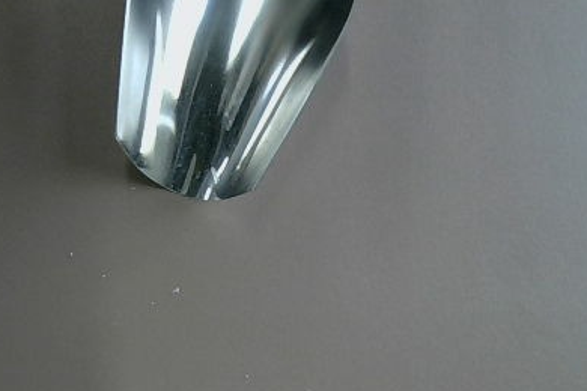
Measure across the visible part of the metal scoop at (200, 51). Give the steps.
True size ≈ 8.8 cm
Opposite edges: (124, 45), (325, 62)
Size in the image = √((325 - 124)² + (62 - 45)²) = 202 px
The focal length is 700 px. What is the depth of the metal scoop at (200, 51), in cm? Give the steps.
Distance from the camera = focal length · true size / size in the image = 700 · 8.8 / 202 = 30.5 cm
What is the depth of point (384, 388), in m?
0.34
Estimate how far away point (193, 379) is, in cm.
33.9
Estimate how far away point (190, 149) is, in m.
0.32
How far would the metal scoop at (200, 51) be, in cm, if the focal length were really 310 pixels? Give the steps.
Distance from the camera = focal length · true size / size in the image = 310 · 8.8 / 202 = 13.5 cm
